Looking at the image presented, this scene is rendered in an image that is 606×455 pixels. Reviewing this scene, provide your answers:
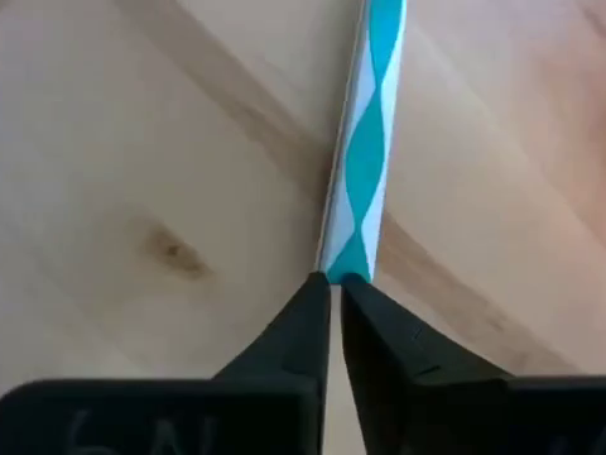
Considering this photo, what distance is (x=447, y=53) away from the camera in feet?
0.38

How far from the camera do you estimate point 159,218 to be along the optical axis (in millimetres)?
104

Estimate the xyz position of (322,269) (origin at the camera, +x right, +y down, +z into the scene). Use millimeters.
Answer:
(5, 11, 108)

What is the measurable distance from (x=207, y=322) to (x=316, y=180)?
0.158ft

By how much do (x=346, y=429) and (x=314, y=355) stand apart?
0.235 feet

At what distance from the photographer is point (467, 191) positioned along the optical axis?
12.2 centimetres

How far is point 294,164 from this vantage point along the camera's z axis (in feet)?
0.36

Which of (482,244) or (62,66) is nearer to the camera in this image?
(62,66)

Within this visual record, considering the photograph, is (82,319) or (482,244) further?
(482,244)

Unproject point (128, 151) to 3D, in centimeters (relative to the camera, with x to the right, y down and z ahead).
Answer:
(-4.3, -1.9, 10.1)

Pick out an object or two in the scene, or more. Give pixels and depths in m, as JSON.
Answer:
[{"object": "blue-and-white striped handle", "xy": [359, 151], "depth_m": 0.105}]

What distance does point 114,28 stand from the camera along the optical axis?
97 millimetres

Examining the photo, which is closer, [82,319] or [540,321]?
[82,319]

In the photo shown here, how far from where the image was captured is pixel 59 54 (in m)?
0.10

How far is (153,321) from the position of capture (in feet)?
0.35

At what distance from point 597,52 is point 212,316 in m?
0.14

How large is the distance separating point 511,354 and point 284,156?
9.6 centimetres

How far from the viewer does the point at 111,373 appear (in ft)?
0.35
